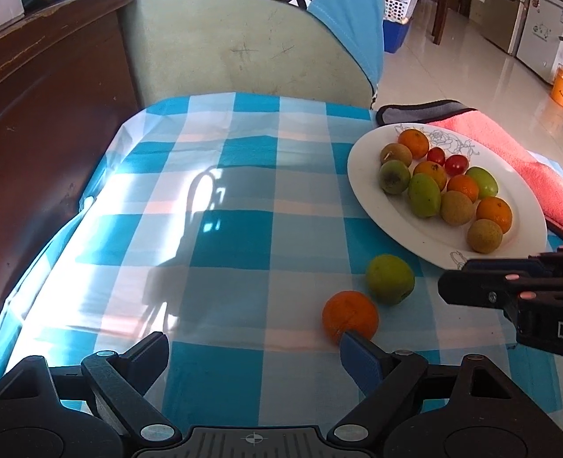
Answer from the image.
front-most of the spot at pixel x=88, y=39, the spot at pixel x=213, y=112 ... the spot at pixel x=88, y=39
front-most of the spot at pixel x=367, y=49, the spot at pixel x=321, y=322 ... the spot at pixel x=321, y=322
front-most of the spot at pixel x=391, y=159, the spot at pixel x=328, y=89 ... the spot at pixel x=391, y=159
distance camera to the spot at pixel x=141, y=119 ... 35.8 centimeters
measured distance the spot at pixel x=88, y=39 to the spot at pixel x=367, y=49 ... 30.6 centimeters
